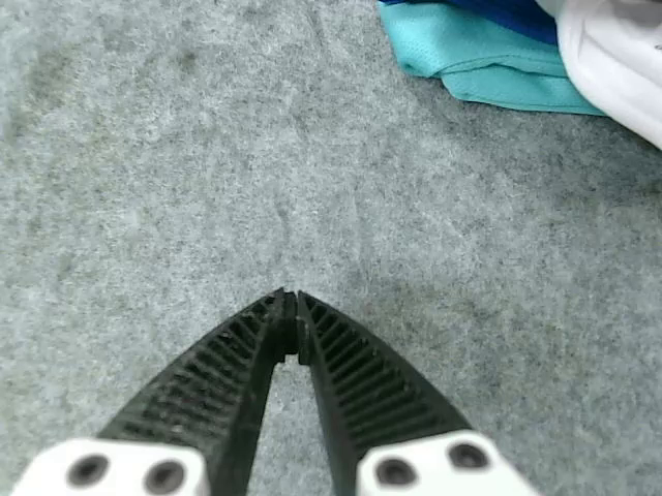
(1) Need depth of the teal shirt near [486, 62] from the camera. Reply in plain English.
Solution: The teal shirt near [486, 62] appears at a camera distance of 14.4 cm.
(2) Let me know the depth of the white shirt near [615, 62]. Reply in plain English.
Solution: In camera coordinates, the white shirt near [615, 62] has a depth of 13.1 cm.
(3) For my depth test, please say which of the spot at pixel [477, 51] and the spot at pixel [71, 479] is the farther object. Reply in plain English.
Solution: Comparing how far the spot at pixel [477, 51] and the spot at pixel [71, 479] are from the camera, the farther is the spot at pixel [477, 51].
(4) please estimate depth for the spot at pixel [222, 267]
Reply in plain English.
Solution: The image puts the spot at pixel [222, 267] at a depth of 15.6 cm.
(5) Of the spot at pixel [467, 283] and the spot at pixel [151, 458], which has the smaller depth? Reply in plain English.
Solution: Of the spot at pixel [467, 283] and the spot at pixel [151, 458], nearest the camera position is the spot at pixel [151, 458].
